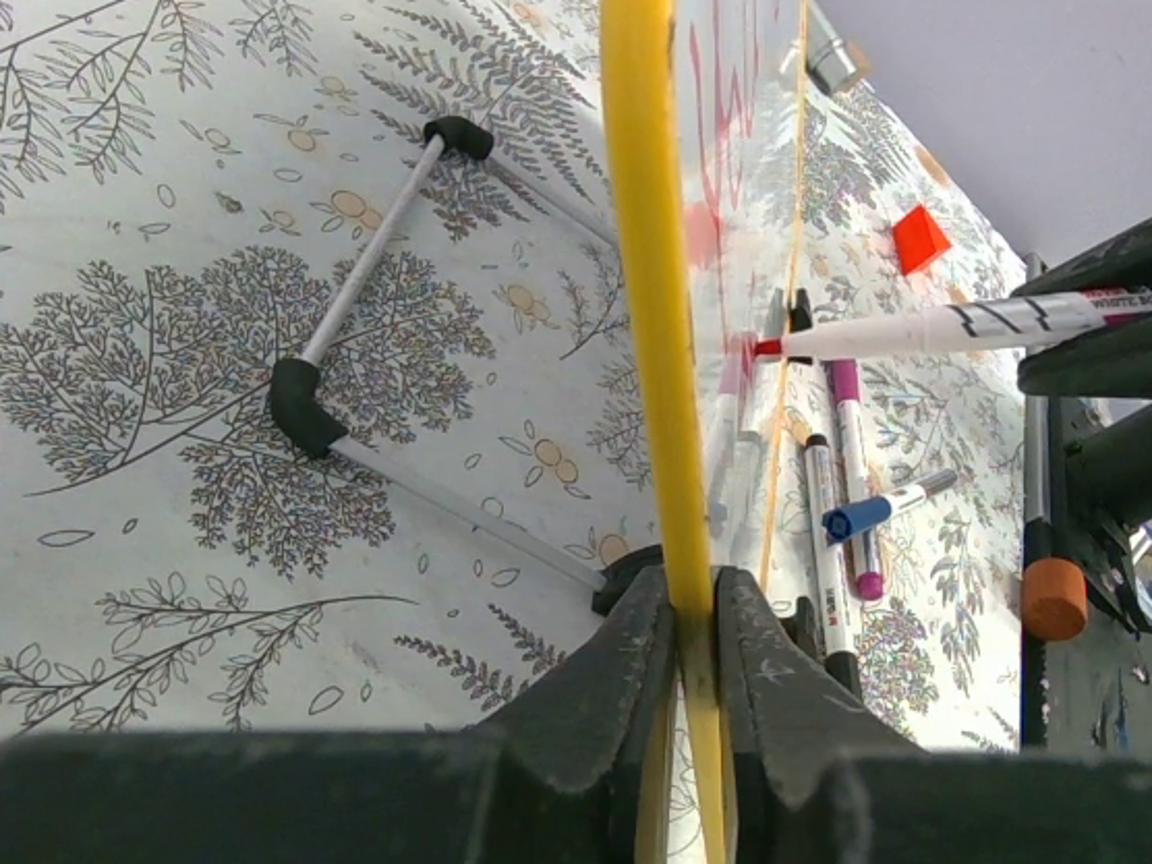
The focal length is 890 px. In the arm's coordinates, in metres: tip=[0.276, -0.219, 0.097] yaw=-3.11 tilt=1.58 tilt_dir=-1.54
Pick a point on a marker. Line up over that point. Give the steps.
Marker: at (858, 514)
Where the gripper would land: (446, 759)
Gap right in the picture ≈ 0.136 m
Gap up in the picture ≈ 0.127 m
Picture right, in the arm's axes = (cos(yaw), sin(yaw)) = (cos(-3.11), sin(-3.11)) = (-1.000, -0.032)
Picture up, in the arm's axes = (-sin(yaw), cos(yaw)) = (0.032, -1.000)
Move = gap right × picture right + gap up × picture up = 0.136 × (-1.000, -0.032) + 0.127 × (0.032, -1.000) = (-0.132, -0.131) m
Goal = tip + move = (0.276, -0.219) + (-0.132, -0.131) = (0.144, -0.350) m
Length of the move = √((-0.132)² + (-0.131)²) = 0.186 m
Lined up already (within 0.02 m)? 0.186 ≥ 0.02, so no
